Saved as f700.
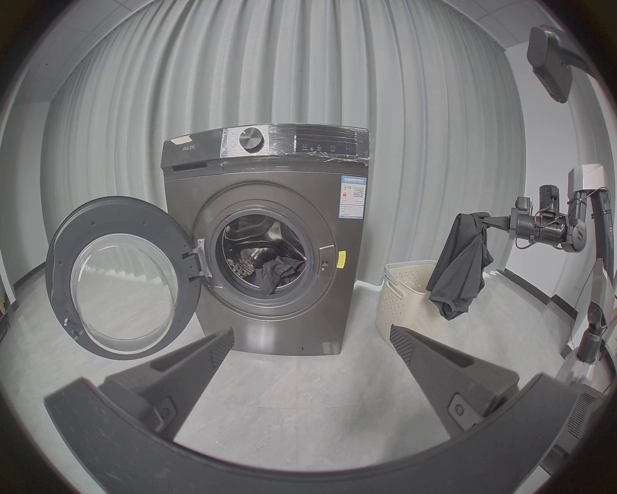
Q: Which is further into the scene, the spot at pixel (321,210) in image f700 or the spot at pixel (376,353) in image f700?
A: the spot at pixel (376,353) in image f700
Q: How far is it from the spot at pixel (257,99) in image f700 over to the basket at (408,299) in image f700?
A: roughly 48.0 inches
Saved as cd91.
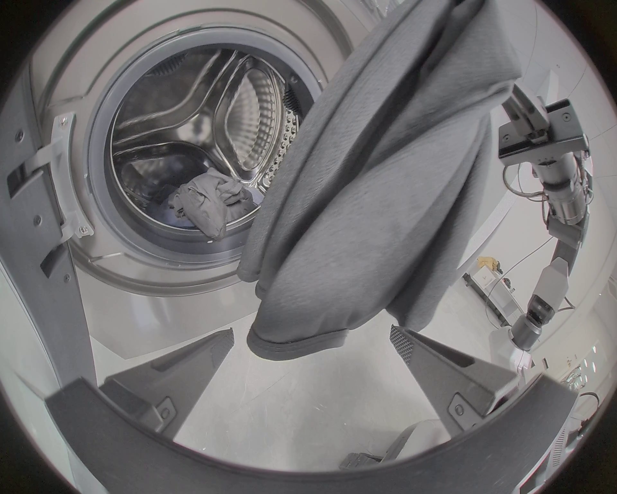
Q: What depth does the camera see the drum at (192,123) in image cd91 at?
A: roughly 11.4 inches
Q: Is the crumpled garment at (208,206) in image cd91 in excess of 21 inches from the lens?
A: no
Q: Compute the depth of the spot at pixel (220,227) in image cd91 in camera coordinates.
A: roughly 11.2 inches
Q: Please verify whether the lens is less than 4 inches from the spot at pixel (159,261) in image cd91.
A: no
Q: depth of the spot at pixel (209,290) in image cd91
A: roughly 11.7 inches
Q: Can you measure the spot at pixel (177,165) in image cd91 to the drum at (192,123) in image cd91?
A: roughly 4.8 inches
